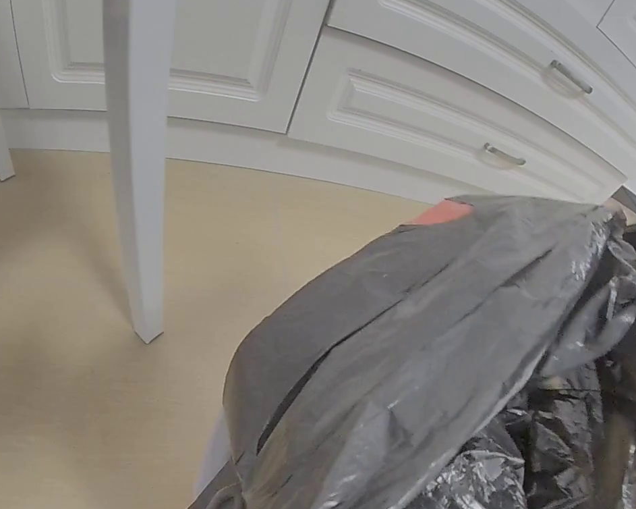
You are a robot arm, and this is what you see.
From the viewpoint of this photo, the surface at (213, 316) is 16 in away.
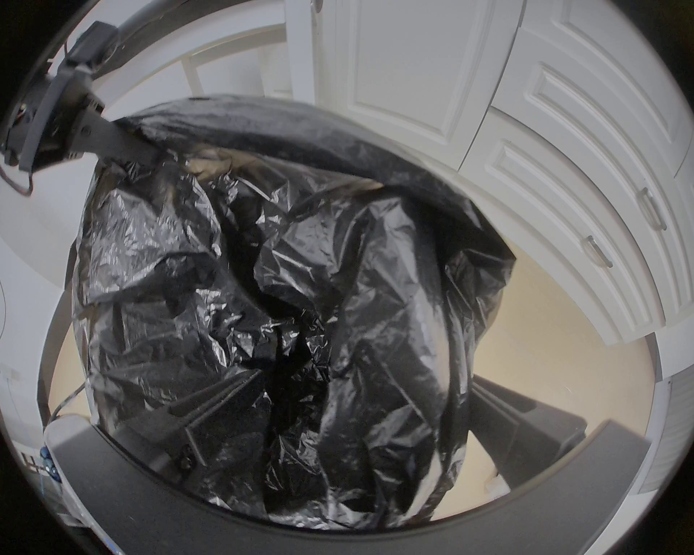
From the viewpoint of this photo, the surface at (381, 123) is 16 in away.
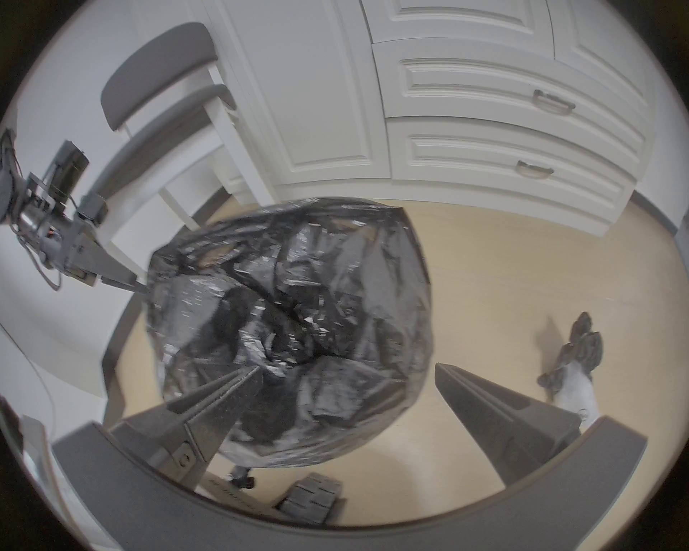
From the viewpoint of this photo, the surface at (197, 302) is 6 in away.
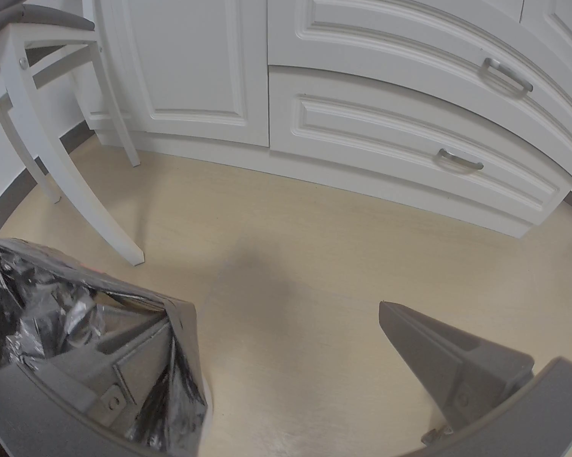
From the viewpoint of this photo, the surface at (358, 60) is 9 in away.
